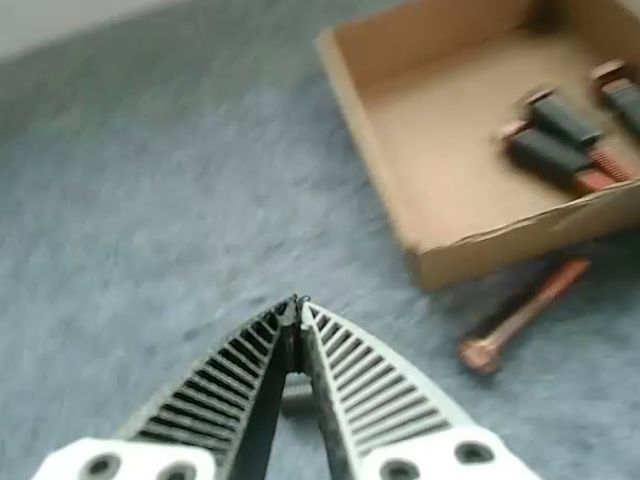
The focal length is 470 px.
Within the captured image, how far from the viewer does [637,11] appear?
226 mm

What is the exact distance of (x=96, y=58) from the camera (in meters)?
0.41

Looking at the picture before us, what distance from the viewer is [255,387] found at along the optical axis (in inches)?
3.86

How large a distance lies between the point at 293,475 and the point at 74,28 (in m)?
0.44

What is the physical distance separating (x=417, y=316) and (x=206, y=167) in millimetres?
172

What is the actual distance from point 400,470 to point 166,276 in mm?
229

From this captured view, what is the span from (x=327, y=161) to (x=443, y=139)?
69mm

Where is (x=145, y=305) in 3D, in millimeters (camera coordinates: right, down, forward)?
(-100, 38, 273)

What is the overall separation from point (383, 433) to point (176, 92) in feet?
1.11

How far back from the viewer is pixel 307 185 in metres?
0.29

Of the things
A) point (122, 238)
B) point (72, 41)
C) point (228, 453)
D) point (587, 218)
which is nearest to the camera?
point (228, 453)

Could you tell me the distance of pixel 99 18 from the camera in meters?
0.44

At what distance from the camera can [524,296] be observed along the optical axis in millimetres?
220

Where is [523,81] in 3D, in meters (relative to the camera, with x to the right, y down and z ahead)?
(0.119, -0.093, 0.279)

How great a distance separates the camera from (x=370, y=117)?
0.969ft

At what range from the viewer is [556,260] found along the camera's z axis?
22.4cm

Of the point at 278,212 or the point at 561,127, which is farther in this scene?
the point at 278,212

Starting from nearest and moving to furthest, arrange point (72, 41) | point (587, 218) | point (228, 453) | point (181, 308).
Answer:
point (228, 453)
point (587, 218)
point (181, 308)
point (72, 41)

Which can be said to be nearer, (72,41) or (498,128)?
(498,128)

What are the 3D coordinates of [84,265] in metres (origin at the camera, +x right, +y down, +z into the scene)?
(-0.148, 0.016, 0.300)

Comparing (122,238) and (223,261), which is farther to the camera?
(122,238)

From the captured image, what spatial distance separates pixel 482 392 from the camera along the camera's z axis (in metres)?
0.20

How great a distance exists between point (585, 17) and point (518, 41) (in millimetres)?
38
